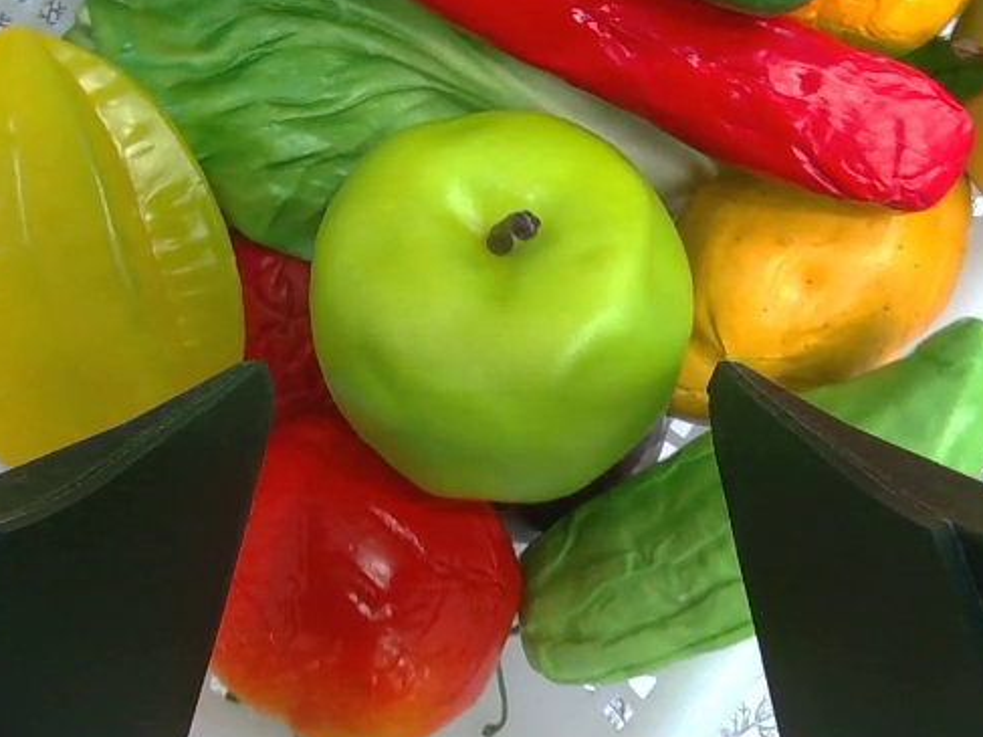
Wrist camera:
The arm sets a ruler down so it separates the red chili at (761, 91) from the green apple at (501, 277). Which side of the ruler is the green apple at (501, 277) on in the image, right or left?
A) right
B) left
B
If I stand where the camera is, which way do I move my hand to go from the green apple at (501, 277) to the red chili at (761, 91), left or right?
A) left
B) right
B
